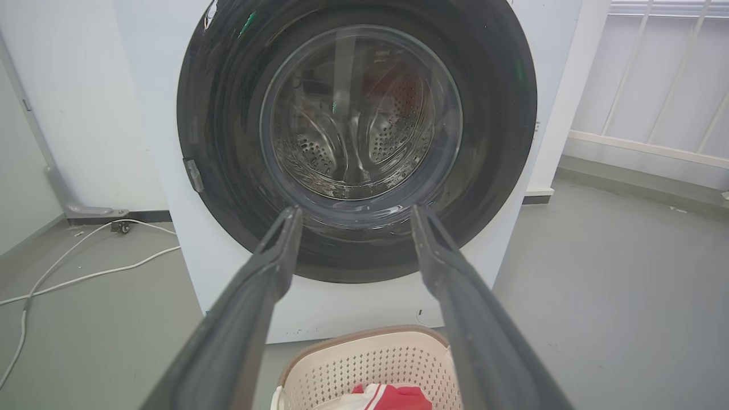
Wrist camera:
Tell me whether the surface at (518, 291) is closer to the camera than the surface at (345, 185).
No
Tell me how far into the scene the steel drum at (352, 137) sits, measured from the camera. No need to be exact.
48 centimetres
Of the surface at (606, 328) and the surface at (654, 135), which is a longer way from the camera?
The surface at (654, 135)
